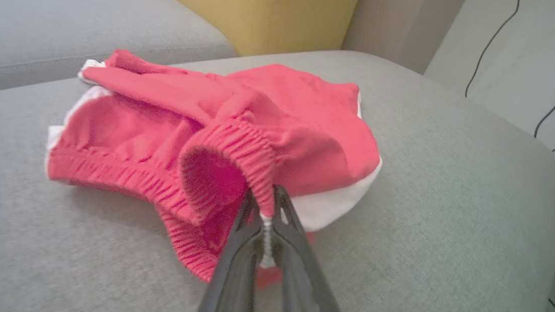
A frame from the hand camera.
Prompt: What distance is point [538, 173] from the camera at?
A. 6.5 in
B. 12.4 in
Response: B. 12.4 in

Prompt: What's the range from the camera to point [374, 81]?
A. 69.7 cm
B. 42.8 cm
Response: B. 42.8 cm

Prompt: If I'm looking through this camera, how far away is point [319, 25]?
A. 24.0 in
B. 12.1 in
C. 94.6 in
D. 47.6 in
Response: A. 24.0 in

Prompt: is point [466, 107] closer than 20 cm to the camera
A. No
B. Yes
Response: A. No

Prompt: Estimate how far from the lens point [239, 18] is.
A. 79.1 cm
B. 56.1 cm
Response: B. 56.1 cm

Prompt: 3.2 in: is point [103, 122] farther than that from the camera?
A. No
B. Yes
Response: B. Yes

